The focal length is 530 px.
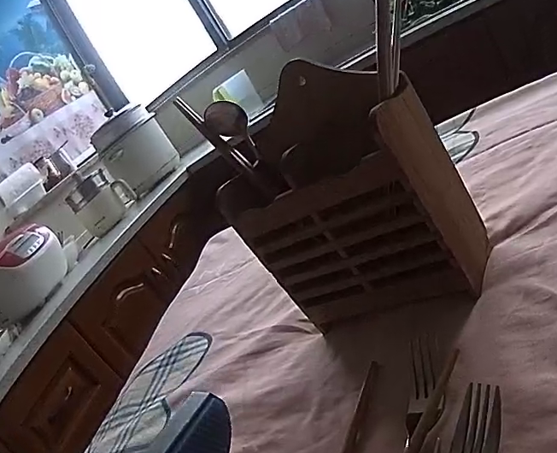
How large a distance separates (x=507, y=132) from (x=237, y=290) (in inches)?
13.57

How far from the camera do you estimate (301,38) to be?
195.0 cm

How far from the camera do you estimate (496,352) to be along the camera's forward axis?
26.4 centimetres

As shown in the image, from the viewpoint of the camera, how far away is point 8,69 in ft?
6.92

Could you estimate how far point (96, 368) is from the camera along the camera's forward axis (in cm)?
122.7

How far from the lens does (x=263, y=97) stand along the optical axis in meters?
2.14

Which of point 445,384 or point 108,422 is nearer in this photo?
point 445,384

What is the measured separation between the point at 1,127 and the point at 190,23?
96.5 cm

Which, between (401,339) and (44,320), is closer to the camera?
(401,339)

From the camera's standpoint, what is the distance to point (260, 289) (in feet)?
1.84

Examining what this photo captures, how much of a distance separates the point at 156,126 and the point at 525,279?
180.8cm

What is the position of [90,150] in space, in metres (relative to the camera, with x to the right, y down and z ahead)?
(-0.907, -0.351, 2.360)

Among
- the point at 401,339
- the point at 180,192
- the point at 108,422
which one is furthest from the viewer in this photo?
the point at 180,192

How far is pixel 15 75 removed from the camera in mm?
2137

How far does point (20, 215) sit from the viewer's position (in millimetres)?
1801

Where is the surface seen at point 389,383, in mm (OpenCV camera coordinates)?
(65, 96, 307)

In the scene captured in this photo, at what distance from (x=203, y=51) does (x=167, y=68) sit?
0.753 feet

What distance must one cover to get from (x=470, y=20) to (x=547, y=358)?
47.51 inches

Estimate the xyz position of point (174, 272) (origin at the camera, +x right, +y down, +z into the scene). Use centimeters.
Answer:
(-31.6, 13.1, 156.1)

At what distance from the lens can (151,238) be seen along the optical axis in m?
1.55

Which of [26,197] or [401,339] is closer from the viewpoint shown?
[401,339]

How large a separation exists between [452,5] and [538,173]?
107.6 centimetres

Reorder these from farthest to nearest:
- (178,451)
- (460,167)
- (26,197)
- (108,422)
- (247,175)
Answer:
1. (26,197)
2. (108,422)
3. (460,167)
4. (247,175)
5. (178,451)
